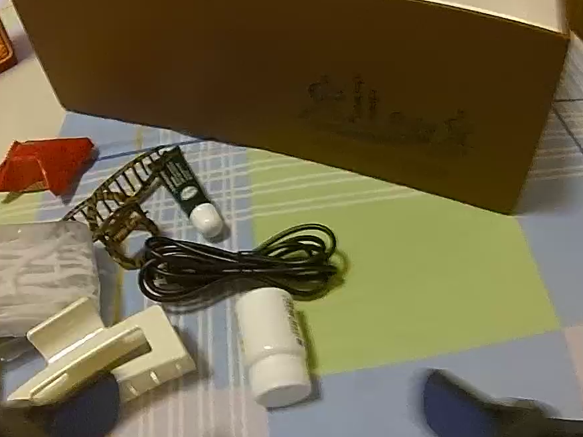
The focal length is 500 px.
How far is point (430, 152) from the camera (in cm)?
24.5
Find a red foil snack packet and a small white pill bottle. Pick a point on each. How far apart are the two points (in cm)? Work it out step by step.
Red foil snack packet: at (42, 168), depth ≈ 29.4 cm
Small white pill bottle: at (275, 347), depth ≈ 20.2 cm
Gap in the image plane ≈ 17.5 cm
Depth gap = 29.4 - 20.2 = 9.2 cm
Total distance = sqrt(gap in the image plane^2 + depth gap^2) = sqrt(17.5^2 + 9.2^2) = 19.8 cm
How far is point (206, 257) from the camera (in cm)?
24.3
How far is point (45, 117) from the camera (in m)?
0.364
